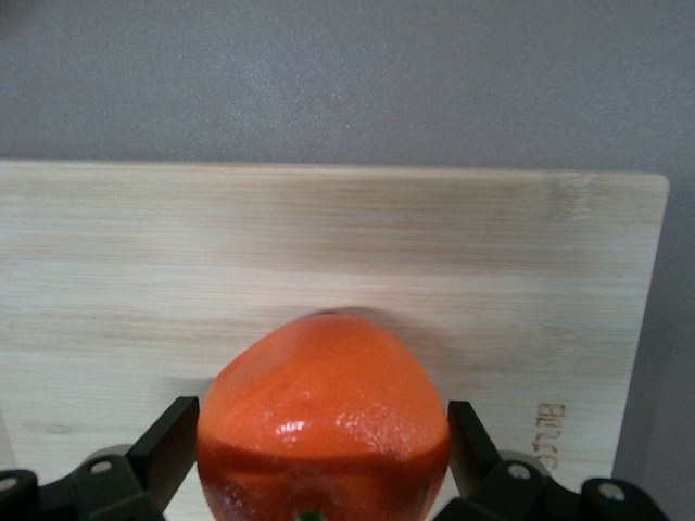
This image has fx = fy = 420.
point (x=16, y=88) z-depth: 15.4 cm
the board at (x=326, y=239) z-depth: 14.7 cm
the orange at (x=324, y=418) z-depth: 10.8 cm
